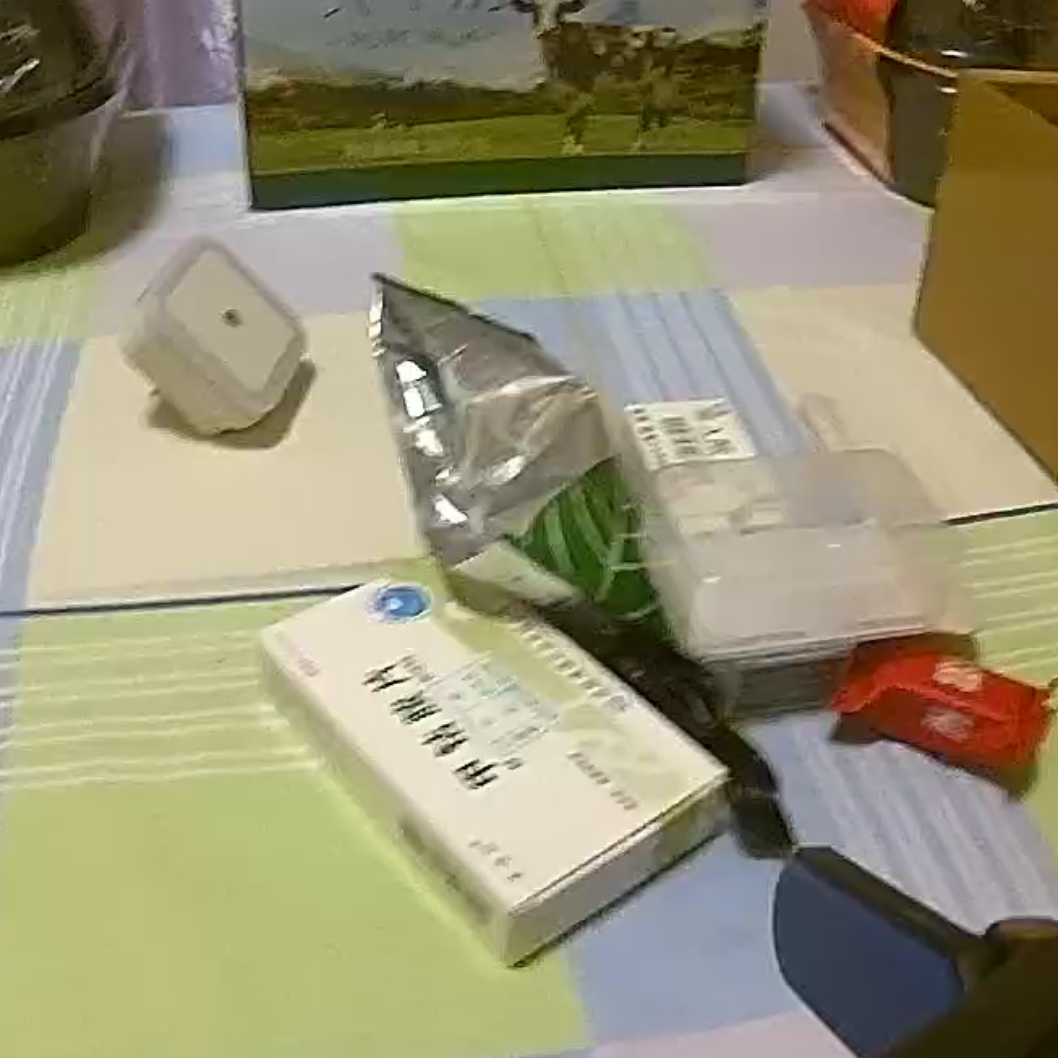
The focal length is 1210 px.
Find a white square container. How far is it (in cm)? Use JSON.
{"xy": [222, 337], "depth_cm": 43.9}
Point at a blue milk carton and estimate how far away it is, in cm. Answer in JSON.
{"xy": [511, 21], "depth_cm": 55.0}
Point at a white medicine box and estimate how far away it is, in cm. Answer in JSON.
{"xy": [494, 759], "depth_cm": 30.5}
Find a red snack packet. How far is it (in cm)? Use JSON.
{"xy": [948, 702], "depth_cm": 31.5}
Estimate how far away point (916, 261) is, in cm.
56.4
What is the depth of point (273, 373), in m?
0.452
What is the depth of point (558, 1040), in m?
0.268
